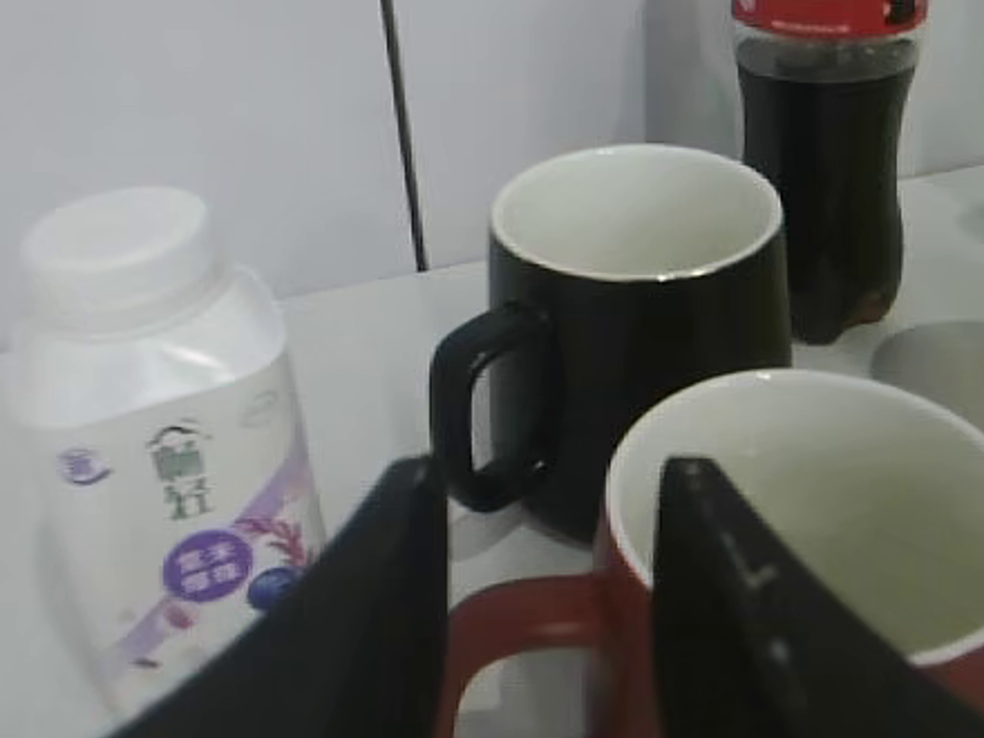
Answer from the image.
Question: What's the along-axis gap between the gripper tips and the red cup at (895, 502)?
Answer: 3.5 inches or so.

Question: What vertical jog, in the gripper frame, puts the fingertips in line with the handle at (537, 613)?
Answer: Move 2.4 inches down.

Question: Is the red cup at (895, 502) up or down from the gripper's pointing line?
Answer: It's down in the gripper's frame.

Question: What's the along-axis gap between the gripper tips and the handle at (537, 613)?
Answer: 2.6 inches or so.

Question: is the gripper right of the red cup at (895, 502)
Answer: No.

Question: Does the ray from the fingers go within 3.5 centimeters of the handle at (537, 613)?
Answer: No.

